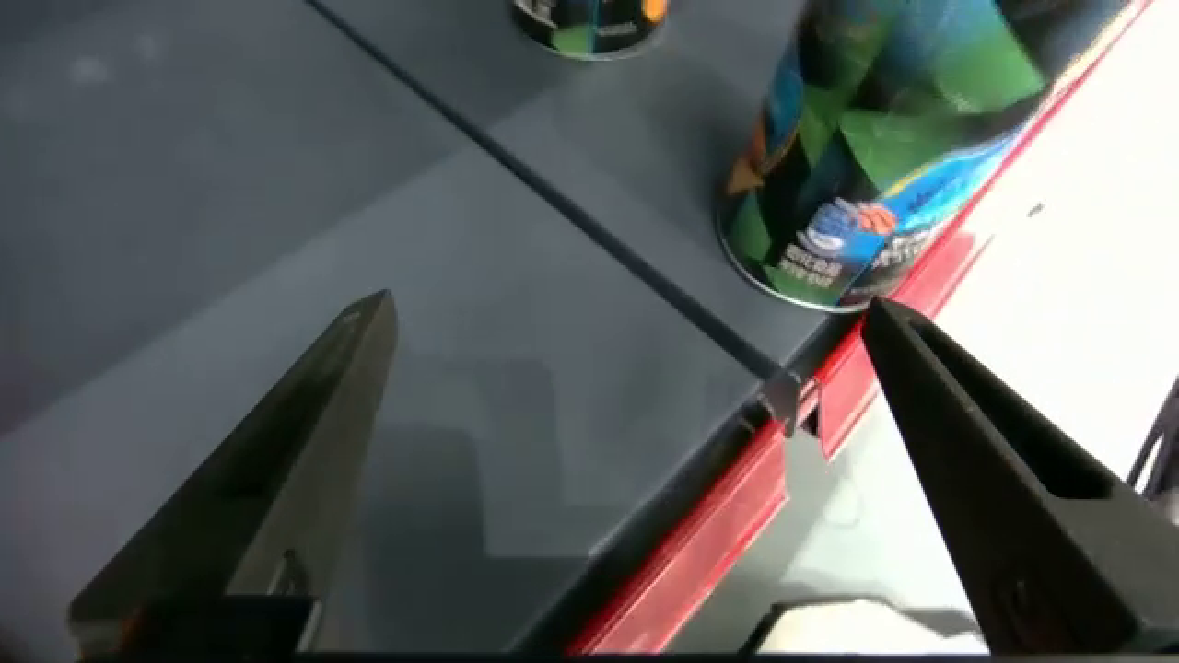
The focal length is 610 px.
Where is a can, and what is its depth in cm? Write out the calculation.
Position in the image: (586, 28)
Edge pixels: (524, 30), (656, 30)
Apparent span = 656 - 524 = 132 px
Real span ≈ 5.6 cm
Depth = focal length * real span / apparent span = 610 * 5.6 / 132 = 25.9 cm
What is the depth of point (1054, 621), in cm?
7.5
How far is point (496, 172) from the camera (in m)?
0.218
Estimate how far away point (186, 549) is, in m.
0.068
